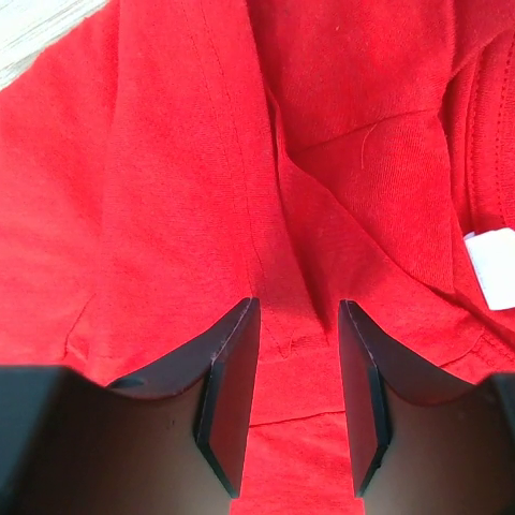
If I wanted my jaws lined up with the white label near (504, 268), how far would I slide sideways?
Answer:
0.068 m to the right
